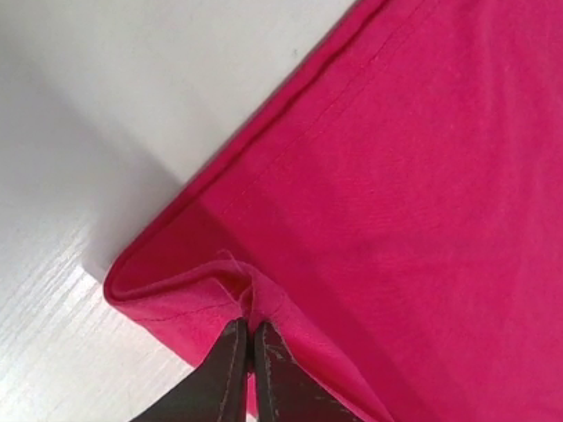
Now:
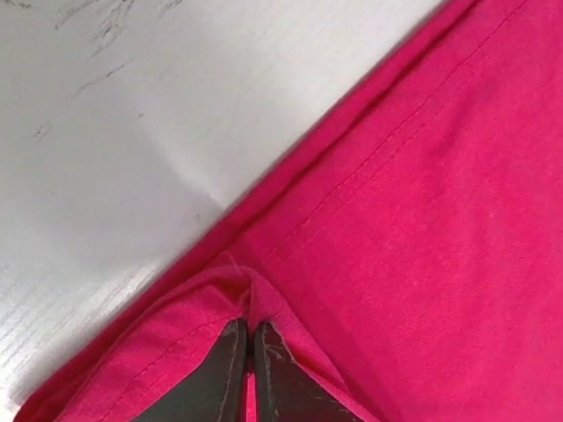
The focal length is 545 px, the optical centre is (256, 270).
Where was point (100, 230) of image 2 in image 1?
[224, 53]
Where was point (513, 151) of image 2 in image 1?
[521, 12]
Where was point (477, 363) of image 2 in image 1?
[500, 207]
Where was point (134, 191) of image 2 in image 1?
[250, 21]
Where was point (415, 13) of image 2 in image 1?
out of view
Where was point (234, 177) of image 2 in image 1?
[321, 16]
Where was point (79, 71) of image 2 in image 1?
out of view
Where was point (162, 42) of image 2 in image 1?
out of view
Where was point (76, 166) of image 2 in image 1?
out of view
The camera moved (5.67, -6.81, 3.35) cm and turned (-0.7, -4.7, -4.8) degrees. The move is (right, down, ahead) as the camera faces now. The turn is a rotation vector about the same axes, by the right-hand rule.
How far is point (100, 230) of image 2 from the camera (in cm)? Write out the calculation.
In image 1: (224, 53)
Lens distortion: small
Corrected for the turn = (224, 53) rotated by (0.7, 4.7, 4.8) degrees = (287, 45)
Disparity in x = 287 − 100 = 187 px
Pixels from centre = 287 − 256 = 31 px
Depth = (focal length × move right − pixels from centre × move ahead) ÷ disparity = (545 × 5.67 − 31 × 3.35) ÷ 187 = (3090.15 − 103.85) ÷ 187 = 2986.3 ÷ 187 = 16.0 cm
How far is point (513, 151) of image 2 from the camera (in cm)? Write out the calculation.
In image 1: (521, 12)
Lens distortion: small
Corrected for the turn = (521, 12) rotated by (0.7, 4.7, 4.8) degrees = (603, 18)
Disparity in y = 18 − 151 = -133 px
Pixels from centre = 18 − 270 = -252 px
Depth = (focal length × move down − pixels from centre × move ahead) ÷ disparity = (545 × (-6.81) − (-252) × 3.35) ÷ (-133) = (-3711.45 − (-844.2)) ÷ (-133) = -2867.25 ÷ (-133) = 21.6 cm
